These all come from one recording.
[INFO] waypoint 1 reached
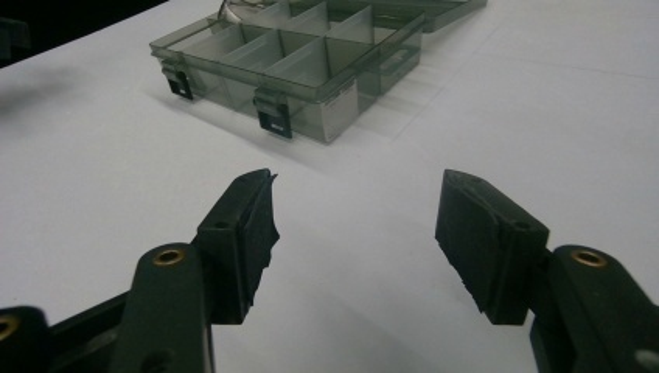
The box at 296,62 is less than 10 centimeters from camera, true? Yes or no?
no

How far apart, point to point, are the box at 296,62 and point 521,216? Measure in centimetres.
My estimate is 19.3 centimeters.

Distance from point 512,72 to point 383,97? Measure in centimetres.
Roughly 9.8 centimeters.

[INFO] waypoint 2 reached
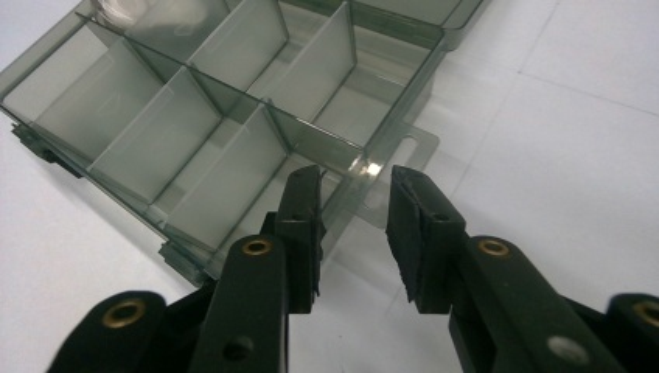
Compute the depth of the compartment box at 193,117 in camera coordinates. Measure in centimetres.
Its depth is about 17.1 centimeters.

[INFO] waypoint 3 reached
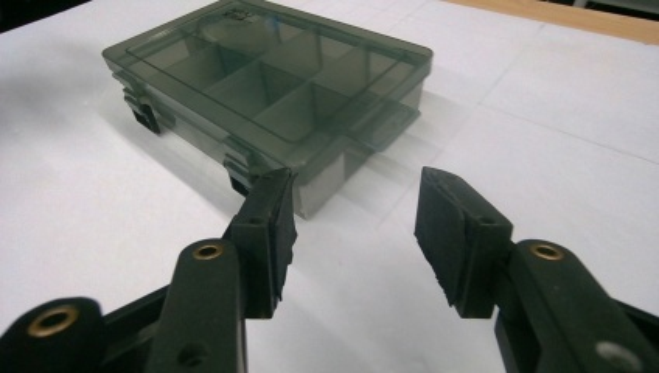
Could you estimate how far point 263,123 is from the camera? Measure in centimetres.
Roughly 17.8 centimeters.

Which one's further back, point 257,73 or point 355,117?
I'd go with point 257,73.

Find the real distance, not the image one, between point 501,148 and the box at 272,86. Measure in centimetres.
That's roughly 15.7 centimeters.

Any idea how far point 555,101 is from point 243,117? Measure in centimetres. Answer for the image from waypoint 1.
Looks like 21.7 centimeters.

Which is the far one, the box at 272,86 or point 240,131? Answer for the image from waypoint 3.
The box at 272,86 is the more distant one.

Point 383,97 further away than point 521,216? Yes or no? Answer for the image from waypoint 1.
yes

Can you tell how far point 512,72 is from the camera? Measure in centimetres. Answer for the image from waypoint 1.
Estimated at 25.0 centimeters.

